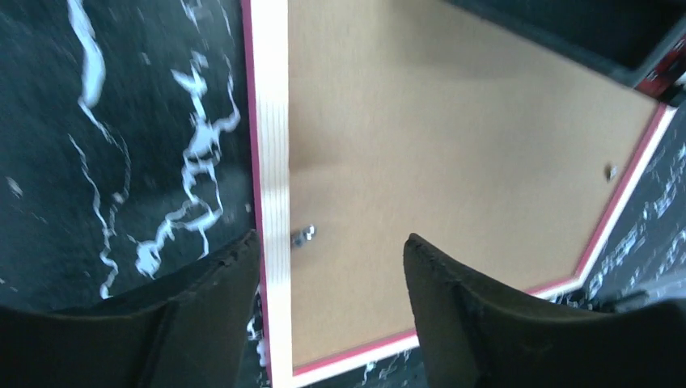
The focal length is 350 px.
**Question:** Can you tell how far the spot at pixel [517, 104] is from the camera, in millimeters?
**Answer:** The depth is 217 millimeters.

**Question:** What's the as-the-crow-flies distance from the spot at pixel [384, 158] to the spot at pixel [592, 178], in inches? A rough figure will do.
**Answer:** Just about 8 inches.

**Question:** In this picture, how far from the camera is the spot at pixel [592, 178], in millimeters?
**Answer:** 290 millimeters, roughly.

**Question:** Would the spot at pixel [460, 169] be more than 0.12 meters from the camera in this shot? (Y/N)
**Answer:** Y

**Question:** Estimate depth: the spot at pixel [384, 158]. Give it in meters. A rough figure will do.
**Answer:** It's 0.20 meters away.

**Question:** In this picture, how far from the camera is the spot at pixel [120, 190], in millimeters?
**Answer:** I'd estimate 161 millimeters.

